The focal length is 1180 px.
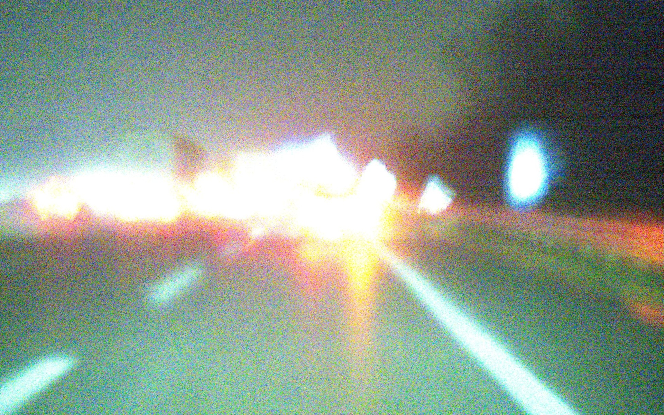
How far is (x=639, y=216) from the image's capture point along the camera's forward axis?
36800mm

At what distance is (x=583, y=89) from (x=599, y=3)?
272cm

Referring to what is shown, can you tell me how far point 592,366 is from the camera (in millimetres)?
10495

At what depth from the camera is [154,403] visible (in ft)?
27.2

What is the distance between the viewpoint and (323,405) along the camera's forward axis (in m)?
8.42

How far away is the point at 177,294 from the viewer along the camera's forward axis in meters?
16.8

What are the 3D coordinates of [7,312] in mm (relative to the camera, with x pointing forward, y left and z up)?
(14324, 3893, -1315)

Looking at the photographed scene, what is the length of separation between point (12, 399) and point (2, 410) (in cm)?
30

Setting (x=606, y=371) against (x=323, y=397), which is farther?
(x=606, y=371)

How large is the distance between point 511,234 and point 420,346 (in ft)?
87.3

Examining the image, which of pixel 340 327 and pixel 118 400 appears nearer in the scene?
pixel 118 400

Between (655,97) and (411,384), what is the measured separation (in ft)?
97.1

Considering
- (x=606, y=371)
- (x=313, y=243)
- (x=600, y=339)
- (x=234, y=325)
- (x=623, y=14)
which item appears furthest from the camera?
(x=623, y=14)

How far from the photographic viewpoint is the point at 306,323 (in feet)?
44.0

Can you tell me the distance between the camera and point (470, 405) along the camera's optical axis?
8518mm

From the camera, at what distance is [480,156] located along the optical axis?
37.8 meters

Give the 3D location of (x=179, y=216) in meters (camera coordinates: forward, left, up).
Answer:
(53.15, 6.76, -0.59)

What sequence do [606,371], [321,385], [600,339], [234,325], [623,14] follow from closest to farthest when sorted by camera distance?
1. [321,385]
2. [606,371]
3. [600,339]
4. [234,325]
5. [623,14]

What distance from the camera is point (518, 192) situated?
3764 centimetres

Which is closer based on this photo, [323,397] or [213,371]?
[323,397]

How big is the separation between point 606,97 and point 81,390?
99.6 ft

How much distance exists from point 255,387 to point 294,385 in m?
0.30

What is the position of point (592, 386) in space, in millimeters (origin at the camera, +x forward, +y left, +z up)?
(9264, -2054, -1423)
